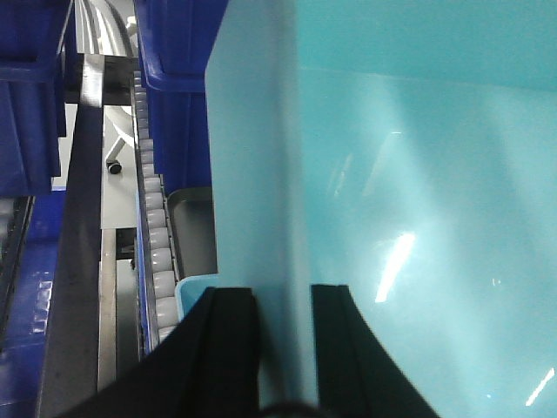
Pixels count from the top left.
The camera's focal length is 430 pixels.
(1) Camera-to-roller track at <154, 234> range, in m? Roughly is fine.
Solution: 0.54 m
(2) Now find how far the roller track at <154, 234> is from point <418, 296>. I need it in m. Roughly is fine.
Solution: 0.38 m
(3) What's the z-distance of the large light blue bin at <418, 174> from the camera, in m? Roughly is fine.
Solution: 0.25 m
